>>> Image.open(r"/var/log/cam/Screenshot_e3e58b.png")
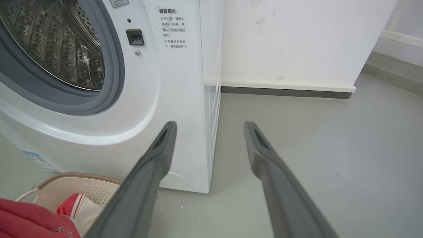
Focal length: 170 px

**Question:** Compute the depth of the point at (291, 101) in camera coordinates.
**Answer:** approx. 909 millimetres

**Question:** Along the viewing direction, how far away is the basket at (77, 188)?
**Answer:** approx. 480 millimetres

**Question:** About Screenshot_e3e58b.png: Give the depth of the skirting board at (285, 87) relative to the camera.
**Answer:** approx. 889 millimetres

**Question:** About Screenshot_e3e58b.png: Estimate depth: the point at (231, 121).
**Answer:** approx. 817 millimetres

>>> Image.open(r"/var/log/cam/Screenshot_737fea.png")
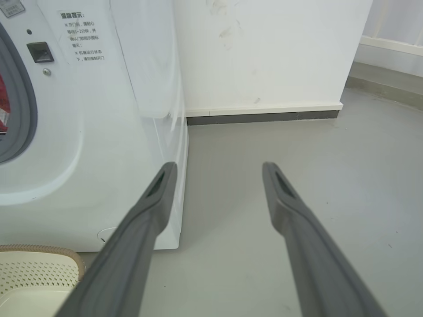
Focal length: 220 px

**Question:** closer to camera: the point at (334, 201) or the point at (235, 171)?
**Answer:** the point at (334, 201)

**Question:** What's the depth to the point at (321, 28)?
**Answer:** approx. 734 millimetres

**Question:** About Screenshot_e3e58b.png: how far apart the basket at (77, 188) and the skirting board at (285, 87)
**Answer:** approx. 944 millimetres

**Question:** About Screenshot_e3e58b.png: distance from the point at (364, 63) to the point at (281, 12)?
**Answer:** approx. 459 millimetres

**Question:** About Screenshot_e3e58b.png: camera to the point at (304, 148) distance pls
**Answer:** approx. 686 millimetres

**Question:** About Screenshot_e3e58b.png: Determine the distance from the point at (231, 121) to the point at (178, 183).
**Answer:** approx. 402 millimetres

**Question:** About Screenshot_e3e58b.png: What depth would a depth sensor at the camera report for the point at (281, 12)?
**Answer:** approx. 681 millimetres

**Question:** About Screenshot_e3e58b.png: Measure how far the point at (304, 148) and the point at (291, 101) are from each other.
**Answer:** approx. 309 millimetres

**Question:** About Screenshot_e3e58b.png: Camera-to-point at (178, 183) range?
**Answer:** approx. 509 millimetres

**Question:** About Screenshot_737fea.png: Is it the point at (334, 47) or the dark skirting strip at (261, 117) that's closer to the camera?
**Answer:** the point at (334, 47)

